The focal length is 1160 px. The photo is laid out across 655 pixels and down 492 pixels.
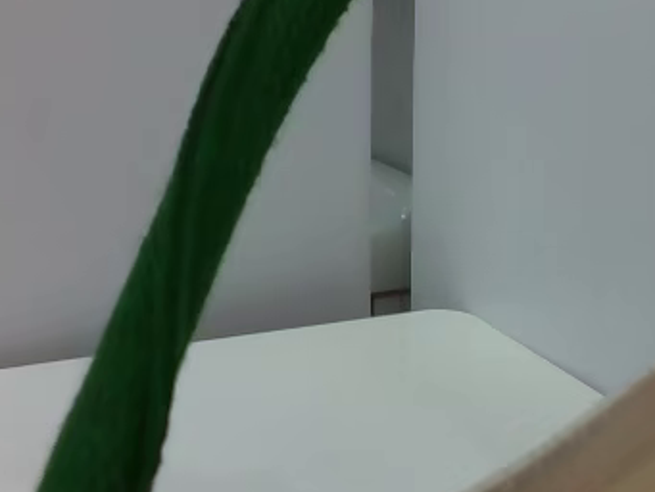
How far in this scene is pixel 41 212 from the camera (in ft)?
2.502

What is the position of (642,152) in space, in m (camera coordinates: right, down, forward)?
(0.166, -0.049, 0.627)

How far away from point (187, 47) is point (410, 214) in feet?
0.748

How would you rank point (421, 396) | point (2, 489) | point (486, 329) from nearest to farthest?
1. point (2, 489)
2. point (421, 396)
3. point (486, 329)

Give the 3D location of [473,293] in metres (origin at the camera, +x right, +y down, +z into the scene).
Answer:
(0.101, 0.033, 0.813)

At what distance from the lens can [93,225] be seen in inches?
30.82

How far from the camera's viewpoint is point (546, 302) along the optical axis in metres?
0.730

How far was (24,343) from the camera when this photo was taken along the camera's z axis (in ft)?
2.562

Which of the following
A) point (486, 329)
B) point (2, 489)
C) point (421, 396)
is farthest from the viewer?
point (486, 329)

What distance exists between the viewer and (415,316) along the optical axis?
837mm

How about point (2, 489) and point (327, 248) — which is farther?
point (327, 248)

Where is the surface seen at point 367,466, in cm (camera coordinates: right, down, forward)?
(2.1, 11.6, 61.4)

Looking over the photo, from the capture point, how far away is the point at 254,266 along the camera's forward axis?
85.3 cm

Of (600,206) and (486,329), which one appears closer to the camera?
(600,206)

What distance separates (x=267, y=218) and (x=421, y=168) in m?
0.122

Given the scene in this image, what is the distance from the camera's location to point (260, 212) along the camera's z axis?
0.842 meters

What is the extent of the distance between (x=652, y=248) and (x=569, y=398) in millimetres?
114

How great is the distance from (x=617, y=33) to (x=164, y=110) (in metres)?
0.305

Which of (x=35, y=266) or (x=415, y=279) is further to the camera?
(x=415, y=279)

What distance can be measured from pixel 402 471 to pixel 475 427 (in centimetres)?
6.8

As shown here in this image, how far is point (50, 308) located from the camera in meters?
0.784

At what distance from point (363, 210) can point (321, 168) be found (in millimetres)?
51

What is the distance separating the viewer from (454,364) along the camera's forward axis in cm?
74.9
